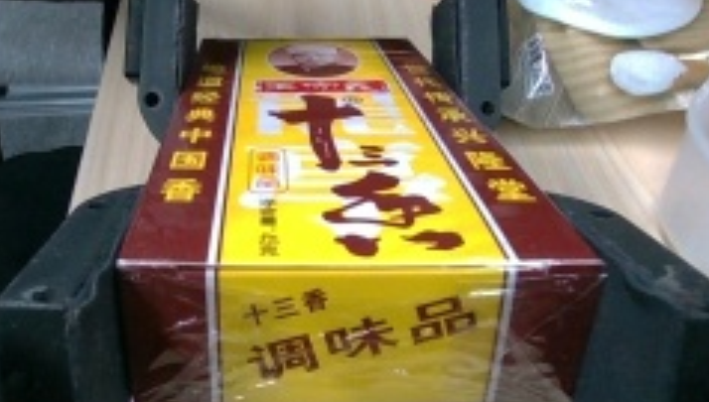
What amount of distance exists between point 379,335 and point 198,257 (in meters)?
0.023

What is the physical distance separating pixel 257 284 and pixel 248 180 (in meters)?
0.021

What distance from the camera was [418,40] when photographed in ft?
1.092

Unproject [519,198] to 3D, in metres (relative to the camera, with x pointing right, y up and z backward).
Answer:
(0.021, 0.000, -0.089)

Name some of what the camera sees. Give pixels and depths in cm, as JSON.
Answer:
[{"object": "box", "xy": [347, 201], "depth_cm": 8.4}]

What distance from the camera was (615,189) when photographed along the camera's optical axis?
0.882ft

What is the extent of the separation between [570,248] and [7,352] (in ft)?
0.205

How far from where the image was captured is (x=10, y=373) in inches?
2.43

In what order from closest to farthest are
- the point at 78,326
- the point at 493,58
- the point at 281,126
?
the point at 78,326, the point at 281,126, the point at 493,58

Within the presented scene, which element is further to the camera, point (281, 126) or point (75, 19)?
point (75, 19)

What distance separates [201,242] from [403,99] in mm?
69

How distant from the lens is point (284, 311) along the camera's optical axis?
0.072 m

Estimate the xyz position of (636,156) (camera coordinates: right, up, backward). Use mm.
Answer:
(115, 19, -281)

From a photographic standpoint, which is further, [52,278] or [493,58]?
[493,58]

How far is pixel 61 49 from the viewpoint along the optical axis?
1339mm

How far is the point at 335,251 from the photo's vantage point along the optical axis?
7.4cm

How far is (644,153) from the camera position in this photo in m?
0.282

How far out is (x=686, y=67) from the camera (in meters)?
0.282
